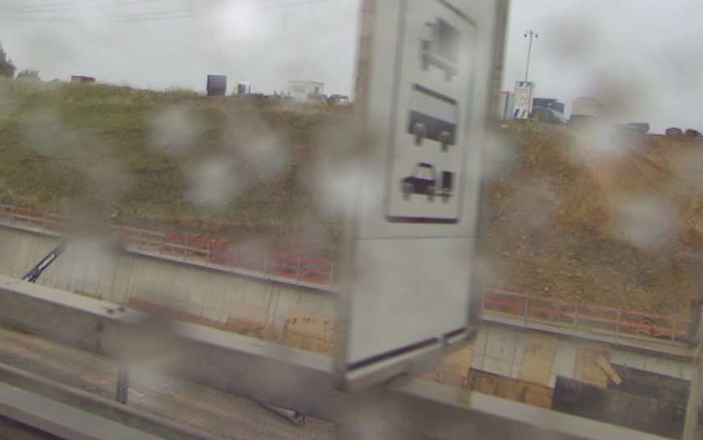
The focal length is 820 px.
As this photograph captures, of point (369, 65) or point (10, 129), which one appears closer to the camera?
point (369, 65)

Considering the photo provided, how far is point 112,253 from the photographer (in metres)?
49.6

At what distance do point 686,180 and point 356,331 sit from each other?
25114mm

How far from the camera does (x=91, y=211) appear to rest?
2190 inches

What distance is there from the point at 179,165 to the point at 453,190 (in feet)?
189

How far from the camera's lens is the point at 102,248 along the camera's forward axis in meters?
50.1

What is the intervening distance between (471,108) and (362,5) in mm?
727

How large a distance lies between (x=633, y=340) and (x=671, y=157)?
23.5 metres

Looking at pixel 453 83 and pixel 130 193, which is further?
pixel 130 193

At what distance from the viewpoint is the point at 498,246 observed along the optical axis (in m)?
3.06

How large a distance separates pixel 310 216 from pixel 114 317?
43.5 feet

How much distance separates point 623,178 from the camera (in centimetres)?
4785

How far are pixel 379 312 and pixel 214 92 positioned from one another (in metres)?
40.9

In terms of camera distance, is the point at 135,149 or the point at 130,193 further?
the point at 135,149

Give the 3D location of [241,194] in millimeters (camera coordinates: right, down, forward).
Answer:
(-7314, -1622, 53382)

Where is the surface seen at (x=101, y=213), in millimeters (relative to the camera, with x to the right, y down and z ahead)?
(-17477, -445, 55467)

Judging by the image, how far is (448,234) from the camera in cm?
290

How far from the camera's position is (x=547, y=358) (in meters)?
36.3

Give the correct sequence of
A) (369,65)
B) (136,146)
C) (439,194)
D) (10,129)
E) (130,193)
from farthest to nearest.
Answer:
(10,129) → (136,146) → (130,193) → (439,194) → (369,65)

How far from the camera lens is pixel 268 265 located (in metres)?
43.0

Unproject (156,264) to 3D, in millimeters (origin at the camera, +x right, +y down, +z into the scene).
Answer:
(-11558, 2542, 47535)

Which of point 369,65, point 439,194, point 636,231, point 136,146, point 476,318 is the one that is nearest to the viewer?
point 369,65

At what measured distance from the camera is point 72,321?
50.2 meters
